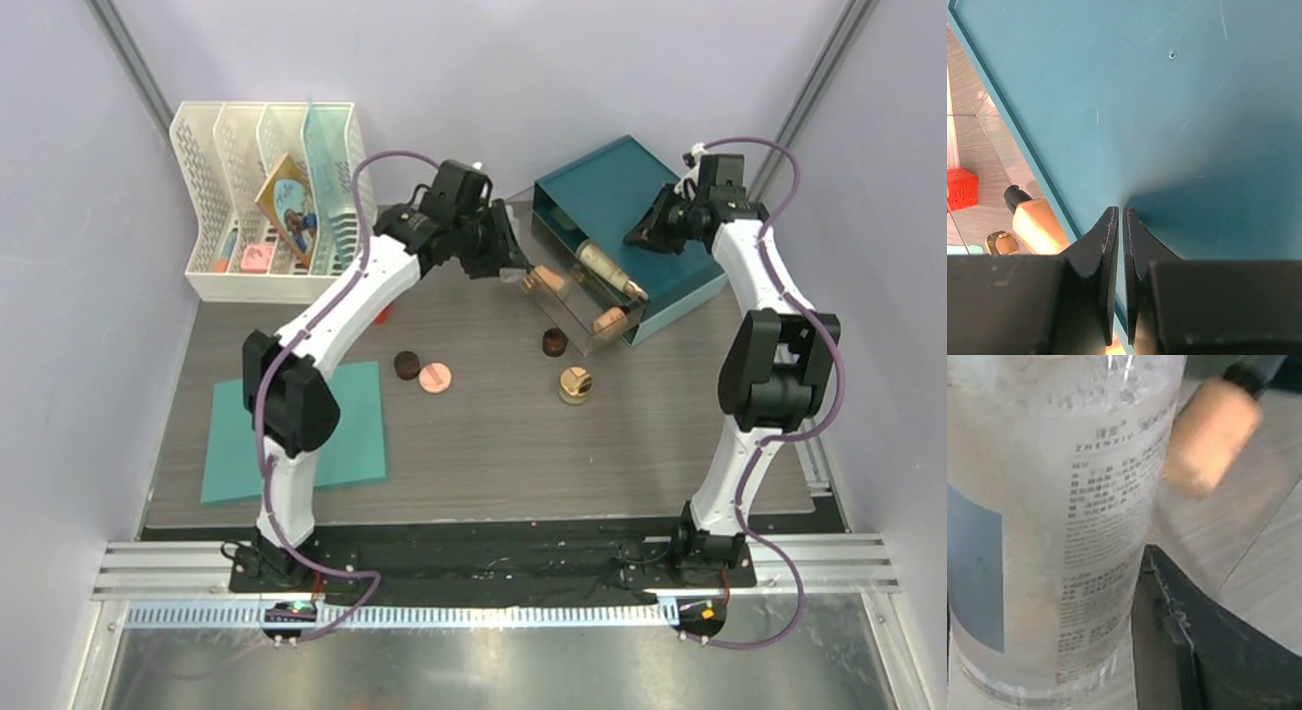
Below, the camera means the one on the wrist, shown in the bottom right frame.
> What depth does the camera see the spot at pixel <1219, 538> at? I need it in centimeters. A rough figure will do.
From the lens, the spot at pixel <1219, 538> is about 53 centimeters away.
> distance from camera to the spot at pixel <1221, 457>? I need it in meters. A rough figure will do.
In this image, the depth of the spot at pixel <1221, 457> is roughly 0.32 meters.
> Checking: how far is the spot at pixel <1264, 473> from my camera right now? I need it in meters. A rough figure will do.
The estimated depth of the spot at pixel <1264, 473> from the camera is 0.55 meters.
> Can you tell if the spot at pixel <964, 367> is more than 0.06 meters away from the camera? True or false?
true
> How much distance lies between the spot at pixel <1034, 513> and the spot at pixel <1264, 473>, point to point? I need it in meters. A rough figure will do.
The distance of the spot at pixel <1034, 513> from the spot at pixel <1264, 473> is about 0.47 meters.
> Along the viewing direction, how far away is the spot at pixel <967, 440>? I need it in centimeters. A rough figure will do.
The range from the camera to the spot at pixel <967, 440> is 9 centimeters.
